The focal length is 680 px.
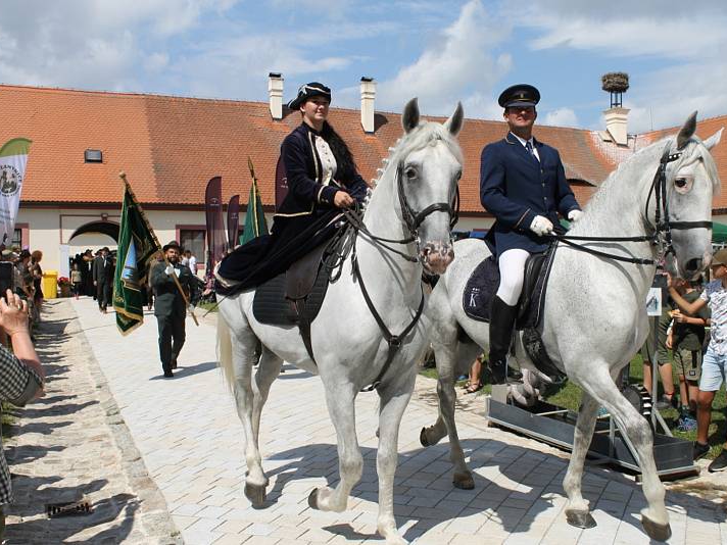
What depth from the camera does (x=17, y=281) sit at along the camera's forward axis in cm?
952

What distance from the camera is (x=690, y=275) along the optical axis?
4285 millimetres

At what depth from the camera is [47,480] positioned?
6.48 m

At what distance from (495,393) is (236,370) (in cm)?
362

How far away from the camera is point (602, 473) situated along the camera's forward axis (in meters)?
6.23

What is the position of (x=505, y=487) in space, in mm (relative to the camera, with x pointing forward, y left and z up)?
(5773, -1209, -1824)

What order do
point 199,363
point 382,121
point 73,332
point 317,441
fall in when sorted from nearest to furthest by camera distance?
1. point 317,441
2. point 199,363
3. point 73,332
4. point 382,121

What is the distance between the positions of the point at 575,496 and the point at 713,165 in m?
2.52

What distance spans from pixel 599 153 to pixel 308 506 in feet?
131

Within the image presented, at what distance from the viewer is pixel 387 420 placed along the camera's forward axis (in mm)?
4587

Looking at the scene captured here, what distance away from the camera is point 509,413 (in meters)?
7.42

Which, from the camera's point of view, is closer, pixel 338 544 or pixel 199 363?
pixel 338 544

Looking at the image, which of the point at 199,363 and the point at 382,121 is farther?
the point at 382,121

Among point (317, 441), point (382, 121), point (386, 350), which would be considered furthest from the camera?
point (382, 121)

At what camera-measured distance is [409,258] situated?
169 inches

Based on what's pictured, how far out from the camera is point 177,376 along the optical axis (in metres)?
12.3

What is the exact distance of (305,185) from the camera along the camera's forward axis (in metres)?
4.90

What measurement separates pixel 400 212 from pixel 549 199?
6.17 ft

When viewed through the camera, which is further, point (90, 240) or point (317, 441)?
point (90, 240)

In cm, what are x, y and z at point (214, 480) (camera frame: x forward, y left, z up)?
(613, 133, -186)

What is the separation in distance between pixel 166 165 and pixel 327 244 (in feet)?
97.3

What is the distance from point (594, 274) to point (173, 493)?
387 cm

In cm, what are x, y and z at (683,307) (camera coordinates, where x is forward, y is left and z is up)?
(823, -390, -43)
